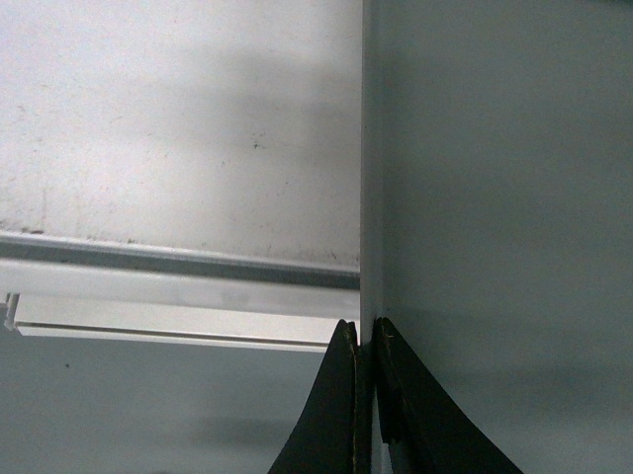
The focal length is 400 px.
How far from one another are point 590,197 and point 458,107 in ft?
0.17

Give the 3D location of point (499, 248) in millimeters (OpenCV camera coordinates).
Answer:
(51, 1, 118)

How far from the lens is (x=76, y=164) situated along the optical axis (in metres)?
0.15

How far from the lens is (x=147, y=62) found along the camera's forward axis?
16.5 centimetres

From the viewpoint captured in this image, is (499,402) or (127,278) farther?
(127,278)

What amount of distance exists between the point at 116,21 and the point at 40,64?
35mm

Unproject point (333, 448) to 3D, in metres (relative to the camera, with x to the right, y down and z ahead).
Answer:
(0.001, 0.032, 0.061)

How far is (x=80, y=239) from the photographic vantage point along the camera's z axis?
0.492 feet

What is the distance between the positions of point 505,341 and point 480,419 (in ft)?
0.07

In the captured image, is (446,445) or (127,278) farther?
(127,278)

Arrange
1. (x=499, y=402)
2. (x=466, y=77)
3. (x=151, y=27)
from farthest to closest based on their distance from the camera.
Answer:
(x=151, y=27) > (x=466, y=77) > (x=499, y=402)

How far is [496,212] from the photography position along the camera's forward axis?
12.0 cm

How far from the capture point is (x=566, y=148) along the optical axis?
0.13 metres

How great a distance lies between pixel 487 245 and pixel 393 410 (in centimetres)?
6.1

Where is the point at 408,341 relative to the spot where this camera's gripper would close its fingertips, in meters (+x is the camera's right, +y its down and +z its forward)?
(0.013, 0.003, 0.005)

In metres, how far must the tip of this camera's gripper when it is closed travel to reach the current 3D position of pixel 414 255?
0.03

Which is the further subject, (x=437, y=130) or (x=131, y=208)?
(x=131, y=208)

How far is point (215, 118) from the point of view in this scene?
0.17m

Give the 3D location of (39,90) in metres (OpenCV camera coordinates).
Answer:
(-0.113, -0.061, 0.155)

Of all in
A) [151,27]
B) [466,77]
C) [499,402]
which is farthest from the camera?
[151,27]

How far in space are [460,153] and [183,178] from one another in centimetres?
10.6

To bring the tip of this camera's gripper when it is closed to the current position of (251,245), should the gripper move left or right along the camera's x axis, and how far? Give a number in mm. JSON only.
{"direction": "left", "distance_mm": 39}

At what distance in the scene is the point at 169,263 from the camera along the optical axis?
0.15 m

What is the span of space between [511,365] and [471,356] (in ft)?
0.04

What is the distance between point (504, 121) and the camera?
130mm

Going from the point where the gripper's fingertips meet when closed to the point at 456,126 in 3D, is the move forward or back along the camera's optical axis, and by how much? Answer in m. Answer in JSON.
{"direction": "forward", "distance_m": 0.025}

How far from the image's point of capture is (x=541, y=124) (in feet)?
0.43
